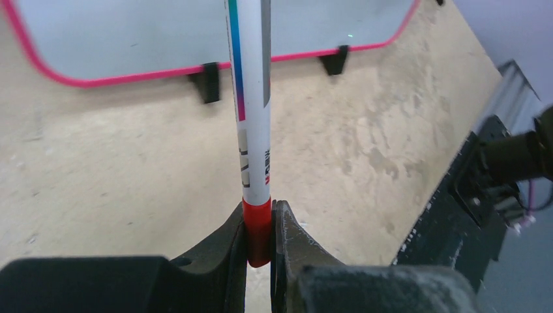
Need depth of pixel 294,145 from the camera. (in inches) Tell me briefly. In this image, the depth of pixel 294,145 is roughly 10.6 in.
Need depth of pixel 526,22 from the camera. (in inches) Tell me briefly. In this image, the depth of pixel 526,22 is roughly 20.1 in.
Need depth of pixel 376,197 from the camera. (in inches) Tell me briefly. In this image, the depth of pixel 376,197 is roughly 11.9 in.
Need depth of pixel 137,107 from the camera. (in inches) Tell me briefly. In this image, the depth of pixel 137,107 is roughly 8.3 in.
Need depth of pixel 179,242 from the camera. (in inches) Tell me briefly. In this image, the depth of pixel 179,242 is roughly 7.9 in.
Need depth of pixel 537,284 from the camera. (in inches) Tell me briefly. In this image, the depth of pixel 537,284 is roughly 15.2 in.
